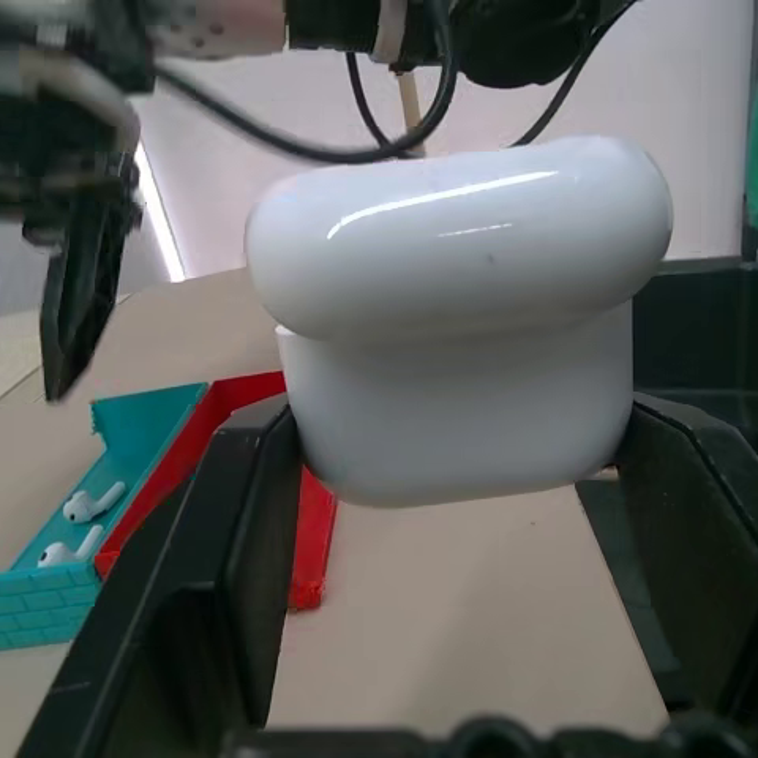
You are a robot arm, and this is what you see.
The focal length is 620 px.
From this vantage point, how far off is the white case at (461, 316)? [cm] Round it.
7 cm.
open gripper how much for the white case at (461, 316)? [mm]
48 mm.
